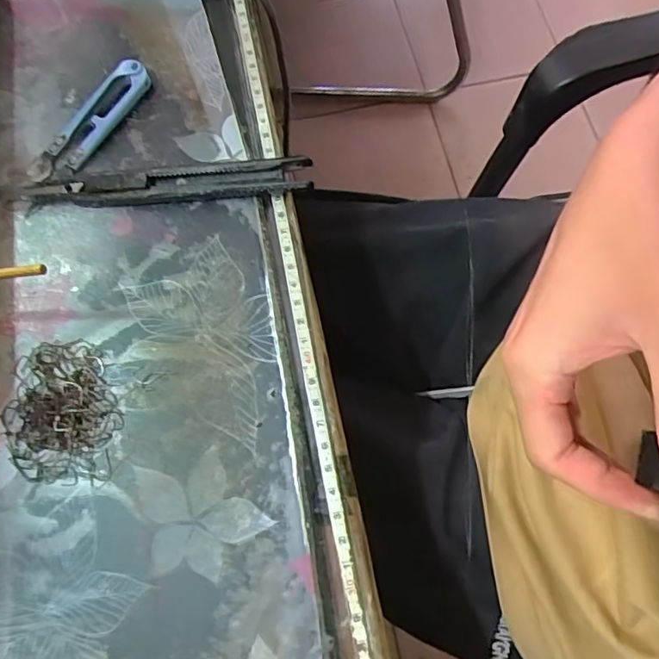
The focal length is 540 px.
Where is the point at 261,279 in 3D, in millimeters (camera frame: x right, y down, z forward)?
(-34, -25, 269)

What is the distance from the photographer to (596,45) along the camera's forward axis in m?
0.34

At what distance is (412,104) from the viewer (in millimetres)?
1051

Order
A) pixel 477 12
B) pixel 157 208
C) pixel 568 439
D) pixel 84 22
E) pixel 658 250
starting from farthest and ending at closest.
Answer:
pixel 477 12 → pixel 84 22 → pixel 157 208 → pixel 568 439 → pixel 658 250

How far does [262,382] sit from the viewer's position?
25.3 centimetres

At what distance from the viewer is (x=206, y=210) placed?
0.919 feet

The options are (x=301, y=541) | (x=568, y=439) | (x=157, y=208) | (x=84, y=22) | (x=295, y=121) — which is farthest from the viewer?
(x=295, y=121)

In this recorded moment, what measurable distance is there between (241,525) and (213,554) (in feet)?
0.05

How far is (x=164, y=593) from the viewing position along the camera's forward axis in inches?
8.97

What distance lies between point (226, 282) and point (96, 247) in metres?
0.07

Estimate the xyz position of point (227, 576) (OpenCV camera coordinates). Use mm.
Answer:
(-43, 104, 229)

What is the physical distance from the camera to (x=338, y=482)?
0.785ft

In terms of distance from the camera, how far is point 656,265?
0.19 meters

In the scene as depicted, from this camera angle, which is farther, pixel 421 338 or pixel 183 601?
pixel 421 338

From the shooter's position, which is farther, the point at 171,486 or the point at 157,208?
the point at 157,208

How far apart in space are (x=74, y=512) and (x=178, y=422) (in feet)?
0.19

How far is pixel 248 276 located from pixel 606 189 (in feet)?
0.53

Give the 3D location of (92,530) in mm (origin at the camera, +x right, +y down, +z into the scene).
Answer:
(-103, 87, 237)

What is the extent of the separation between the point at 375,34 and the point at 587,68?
0.89m

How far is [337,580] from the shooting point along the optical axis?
0.23 metres

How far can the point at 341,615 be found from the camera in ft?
0.74

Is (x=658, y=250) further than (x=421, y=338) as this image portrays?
No

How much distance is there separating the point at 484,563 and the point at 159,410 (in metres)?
0.20
